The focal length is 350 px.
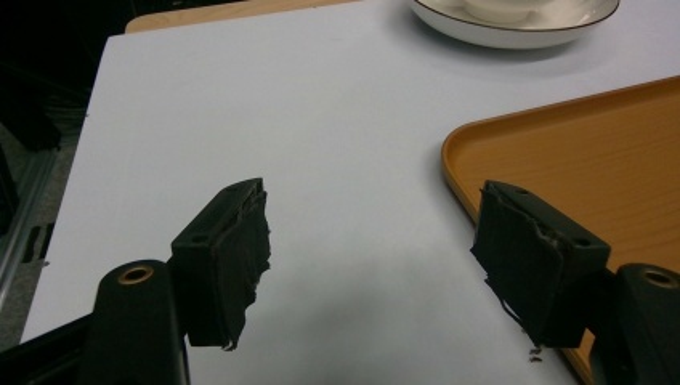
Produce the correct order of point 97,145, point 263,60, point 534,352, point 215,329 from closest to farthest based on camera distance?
point 215,329 < point 534,352 < point 97,145 < point 263,60

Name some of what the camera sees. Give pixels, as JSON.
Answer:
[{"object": "saucer", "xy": [514, 28]}]

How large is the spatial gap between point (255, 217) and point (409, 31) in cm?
29.1

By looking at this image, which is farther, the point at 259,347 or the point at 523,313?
the point at 259,347

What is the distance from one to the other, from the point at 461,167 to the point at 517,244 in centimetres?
12.5

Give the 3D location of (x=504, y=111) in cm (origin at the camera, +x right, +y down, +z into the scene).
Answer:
(11.4, -5.7, 24.1)

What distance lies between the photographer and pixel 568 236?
71 mm

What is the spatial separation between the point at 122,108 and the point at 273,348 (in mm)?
215

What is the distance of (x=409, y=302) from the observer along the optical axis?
0.154m

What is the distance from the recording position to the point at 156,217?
0.615 ft

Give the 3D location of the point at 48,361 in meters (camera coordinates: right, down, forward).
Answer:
(-0.051, 0.029, 0.060)

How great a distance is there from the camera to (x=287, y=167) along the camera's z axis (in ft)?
0.689

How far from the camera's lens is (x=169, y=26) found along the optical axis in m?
0.376

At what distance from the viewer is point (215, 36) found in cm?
32.7

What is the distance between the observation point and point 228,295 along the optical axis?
0.244 feet

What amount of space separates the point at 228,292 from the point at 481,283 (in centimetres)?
12.4

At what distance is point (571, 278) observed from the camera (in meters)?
0.070

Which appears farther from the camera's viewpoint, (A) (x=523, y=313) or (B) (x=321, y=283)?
(B) (x=321, y=283)
